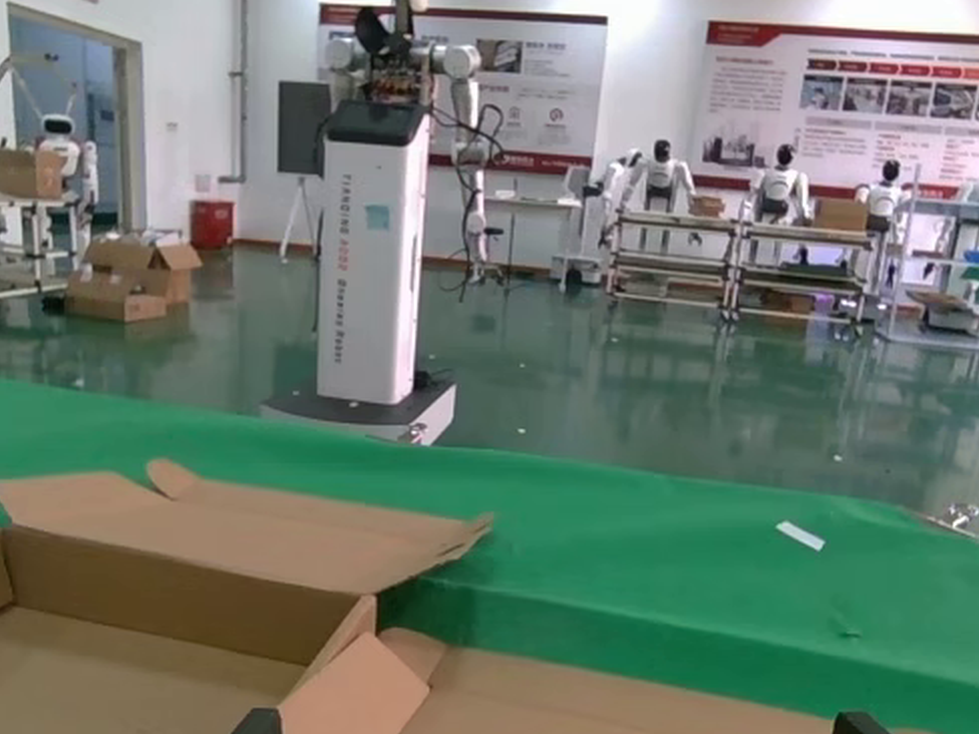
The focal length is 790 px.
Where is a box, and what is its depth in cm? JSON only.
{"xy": [839, 213], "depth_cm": 575.4}
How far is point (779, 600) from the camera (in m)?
0.555
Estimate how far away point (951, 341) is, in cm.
554.1
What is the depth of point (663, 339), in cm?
508.8
